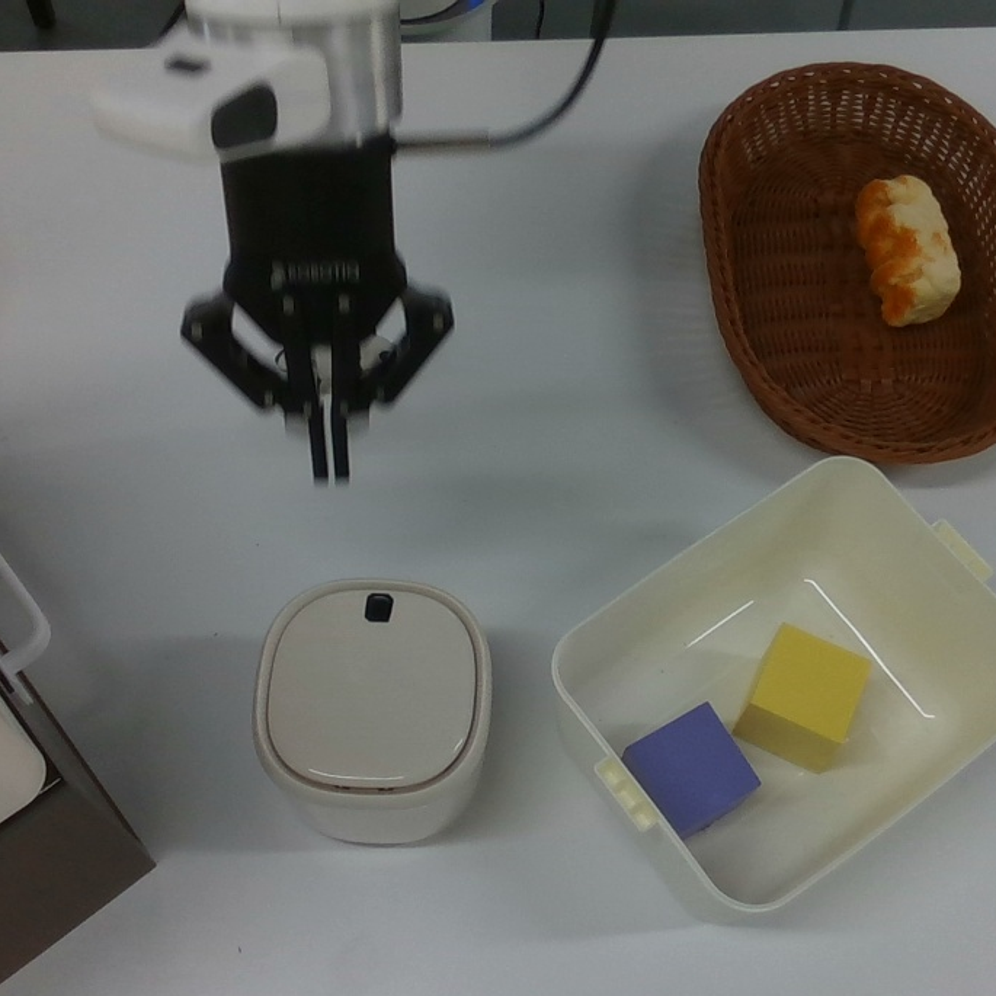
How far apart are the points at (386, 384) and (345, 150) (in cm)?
11.8
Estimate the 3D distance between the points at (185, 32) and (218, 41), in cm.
2.2
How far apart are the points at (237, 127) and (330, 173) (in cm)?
5.4
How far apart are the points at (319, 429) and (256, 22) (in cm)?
19.9
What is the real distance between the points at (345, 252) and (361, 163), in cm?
3.8
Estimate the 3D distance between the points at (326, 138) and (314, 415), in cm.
14.4
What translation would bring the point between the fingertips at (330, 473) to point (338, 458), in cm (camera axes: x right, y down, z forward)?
0.6, -0.7, -1.6
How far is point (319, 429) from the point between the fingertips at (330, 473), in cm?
3.3
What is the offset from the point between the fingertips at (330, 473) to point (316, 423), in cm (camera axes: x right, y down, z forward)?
-0.3, -2.3, -2.8
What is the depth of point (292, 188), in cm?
54.2
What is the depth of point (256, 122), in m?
0.50
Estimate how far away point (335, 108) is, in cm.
52.1
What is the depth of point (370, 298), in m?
0.60
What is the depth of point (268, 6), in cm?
49.7
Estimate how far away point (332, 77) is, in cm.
51.4
